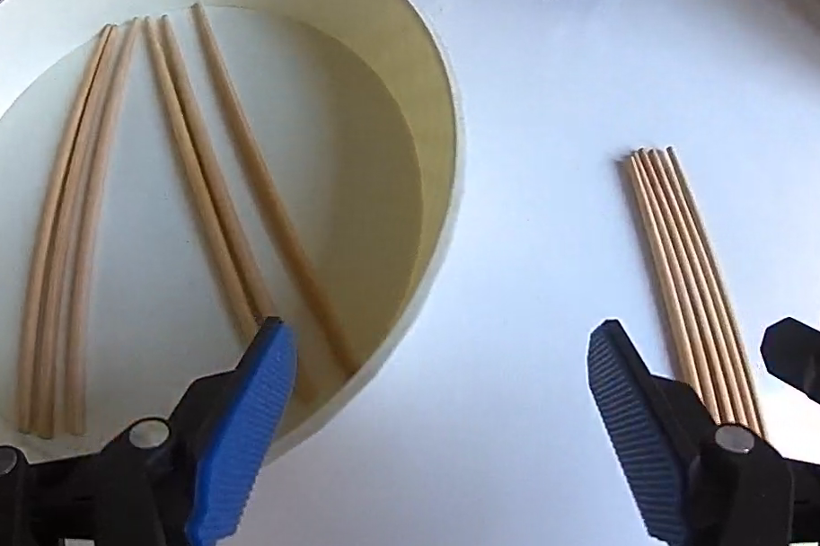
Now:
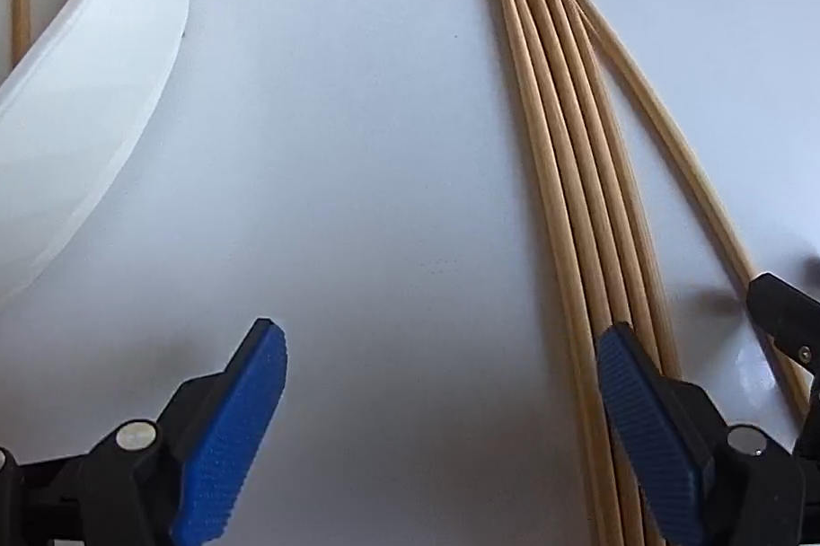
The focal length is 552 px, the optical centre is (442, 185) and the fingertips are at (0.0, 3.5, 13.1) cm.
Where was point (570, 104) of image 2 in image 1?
[687, 255]
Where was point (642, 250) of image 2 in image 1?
[742, 357]
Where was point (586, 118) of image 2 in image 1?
[699, 264]
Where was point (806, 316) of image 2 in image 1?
out of view
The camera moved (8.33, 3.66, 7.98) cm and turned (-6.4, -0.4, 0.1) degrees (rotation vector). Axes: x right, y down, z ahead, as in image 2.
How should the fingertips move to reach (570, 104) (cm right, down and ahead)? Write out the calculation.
Same point in image 1: (687, 255)
Lens distortion: too large to triangulate
Depth by eye ~ 19.2 cm
Right of the camera ~ 4.6 cm
Down from the camera ~ -2.9 cm
From the fingertips = (right, down, depth) - fingertips = (4.6, -2.9, 19.2) - (0.0, 3.5, 13.1) = (4.6, -6.4, 6.1) cm
Between the fingers? no
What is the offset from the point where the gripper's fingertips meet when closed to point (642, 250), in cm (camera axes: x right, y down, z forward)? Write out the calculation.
Same point in image 1: (742, 357)
Lens distortion: too large to triangulate
Depth by eye ~ 17.1 cm
Right of the camera ~ 6.5 cm
Down from the camera ~ 2.1 cm
From the fingertips = (right, down, depth) - fingertips = (6.5, 2.1, 17.1) - (0.0, 3.5, 13.1) = (6.5, -1.4, 4.0) cm
Between the fingers? no
